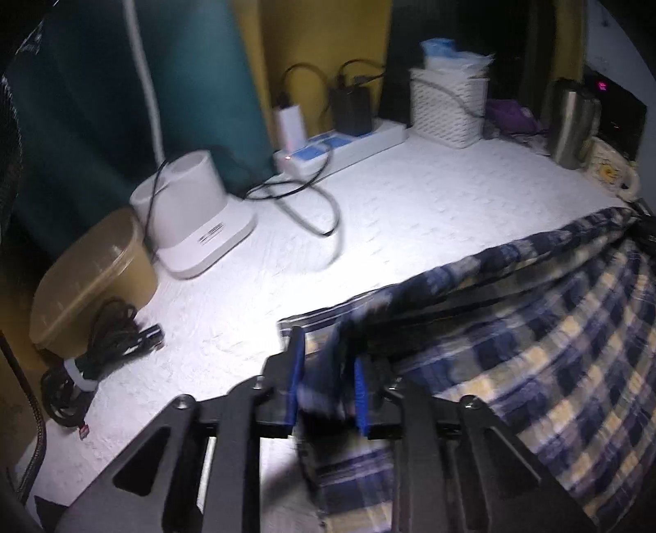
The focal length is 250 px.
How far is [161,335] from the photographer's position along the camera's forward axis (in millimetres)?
163

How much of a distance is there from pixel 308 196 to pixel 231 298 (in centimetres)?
13.9

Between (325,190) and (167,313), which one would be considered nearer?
(167,313)

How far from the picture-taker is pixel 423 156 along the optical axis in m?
0.300

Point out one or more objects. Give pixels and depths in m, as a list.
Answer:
- power strip (340, 148): 0.279 m
- white textured tablecloth (410, 230): 0.213 m

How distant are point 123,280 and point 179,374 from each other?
0.295 feet

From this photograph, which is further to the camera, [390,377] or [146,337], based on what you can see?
[146,337]

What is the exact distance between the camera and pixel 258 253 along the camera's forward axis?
0.705ft

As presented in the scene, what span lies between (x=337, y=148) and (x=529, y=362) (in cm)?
28.7

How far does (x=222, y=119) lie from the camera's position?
0.194 metres

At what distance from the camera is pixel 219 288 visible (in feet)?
0.635

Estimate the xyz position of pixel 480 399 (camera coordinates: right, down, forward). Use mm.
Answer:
(54, 45, 67)

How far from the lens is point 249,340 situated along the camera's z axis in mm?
161

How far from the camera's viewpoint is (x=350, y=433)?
0.352 ft

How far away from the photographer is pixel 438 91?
265mm

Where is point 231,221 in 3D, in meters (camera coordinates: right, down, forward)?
(-0.093, -0.049, 0.232)

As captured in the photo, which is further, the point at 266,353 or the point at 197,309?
the point at 197,309

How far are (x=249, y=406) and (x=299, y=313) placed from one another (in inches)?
4.17
